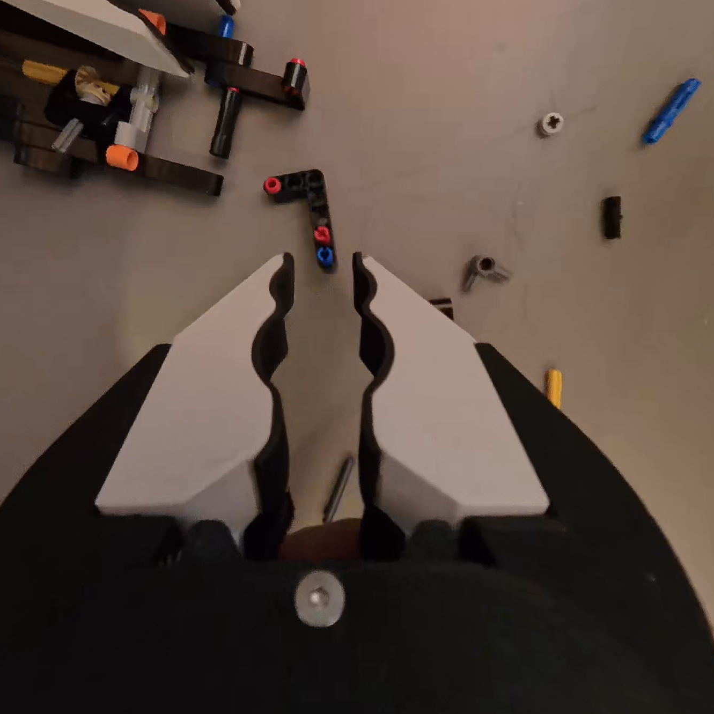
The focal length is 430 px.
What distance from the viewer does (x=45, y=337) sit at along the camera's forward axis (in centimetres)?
17.8

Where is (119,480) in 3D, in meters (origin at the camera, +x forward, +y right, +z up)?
(0.066, -0.037, -0.018)

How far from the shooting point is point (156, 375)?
0.083 meters

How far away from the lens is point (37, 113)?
141 millimetres

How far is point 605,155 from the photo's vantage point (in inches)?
6.41

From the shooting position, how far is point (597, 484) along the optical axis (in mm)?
73

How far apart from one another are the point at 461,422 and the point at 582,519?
0.022m

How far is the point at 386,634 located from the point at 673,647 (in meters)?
0.033

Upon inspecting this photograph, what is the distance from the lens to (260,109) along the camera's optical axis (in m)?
0.154

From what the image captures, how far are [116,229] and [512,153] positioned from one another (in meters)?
0.161

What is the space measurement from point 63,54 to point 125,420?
161 mm

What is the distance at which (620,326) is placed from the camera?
18.3 centimetres

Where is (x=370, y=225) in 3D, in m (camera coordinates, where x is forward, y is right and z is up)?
(0.168, 0.005, 0.054)

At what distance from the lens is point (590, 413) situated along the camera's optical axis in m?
0.194

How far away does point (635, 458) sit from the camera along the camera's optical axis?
0.658 feet

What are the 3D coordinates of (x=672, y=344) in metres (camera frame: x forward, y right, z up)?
(0.186, 0.126, 0.008)
